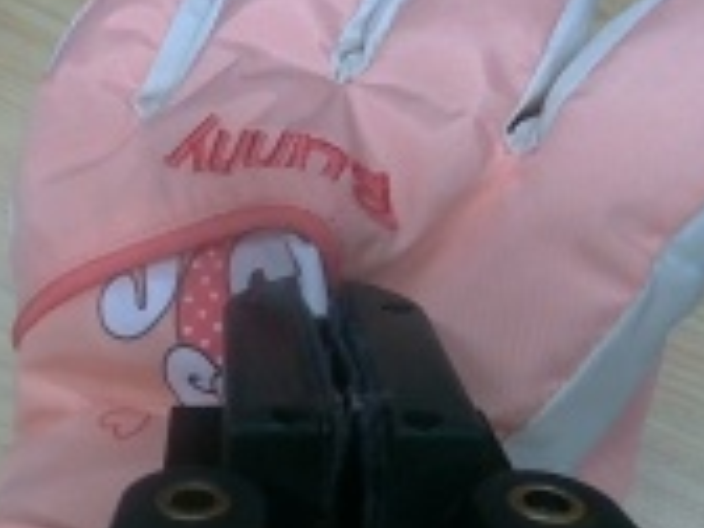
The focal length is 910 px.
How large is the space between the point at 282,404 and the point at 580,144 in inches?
2.49

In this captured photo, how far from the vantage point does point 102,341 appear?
0.421 ft

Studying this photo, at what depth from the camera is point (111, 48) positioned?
0.15 meters

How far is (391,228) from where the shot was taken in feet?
0.43

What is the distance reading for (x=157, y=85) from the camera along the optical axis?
0.491ft

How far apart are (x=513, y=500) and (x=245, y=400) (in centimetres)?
2.5

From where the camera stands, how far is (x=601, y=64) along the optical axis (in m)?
0.13

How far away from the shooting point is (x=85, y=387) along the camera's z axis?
0.13m

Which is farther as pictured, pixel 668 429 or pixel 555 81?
pixel 668 429

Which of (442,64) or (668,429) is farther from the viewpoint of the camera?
(668,429)

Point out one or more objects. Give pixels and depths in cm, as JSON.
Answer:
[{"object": "glove", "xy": [425, 85], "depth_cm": 13.8}]

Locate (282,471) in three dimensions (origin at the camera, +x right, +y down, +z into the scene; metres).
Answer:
(-0.006, 0.018, 0.078)

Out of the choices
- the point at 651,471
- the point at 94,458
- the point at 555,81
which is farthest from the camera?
the point at 651,471

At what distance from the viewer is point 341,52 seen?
0.15 metres

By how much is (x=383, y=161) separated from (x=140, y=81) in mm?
46

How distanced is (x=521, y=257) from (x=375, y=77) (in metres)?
0.04

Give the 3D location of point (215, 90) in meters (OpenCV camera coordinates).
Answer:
(-0.022, -0.027, 0.142)

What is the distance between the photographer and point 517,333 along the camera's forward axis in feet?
0.40
